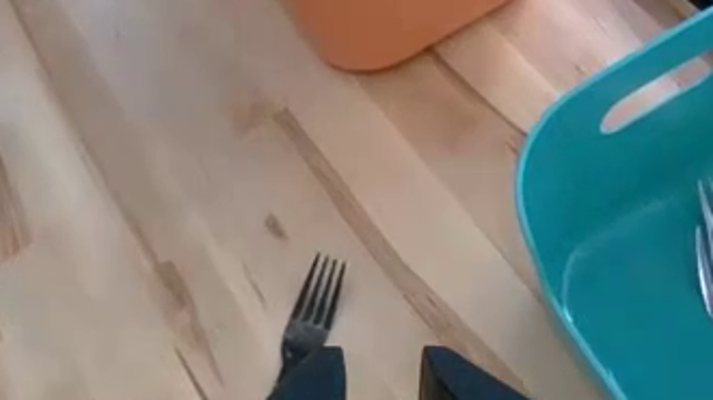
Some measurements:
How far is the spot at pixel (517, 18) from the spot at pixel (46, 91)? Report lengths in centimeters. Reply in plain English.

The distance is about 31.7 centimeters.

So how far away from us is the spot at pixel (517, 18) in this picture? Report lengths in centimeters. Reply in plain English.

The depth is 44.3 centimeters.

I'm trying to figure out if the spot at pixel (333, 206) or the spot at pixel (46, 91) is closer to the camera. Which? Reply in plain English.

Going with the spot at pixel (333, 206).

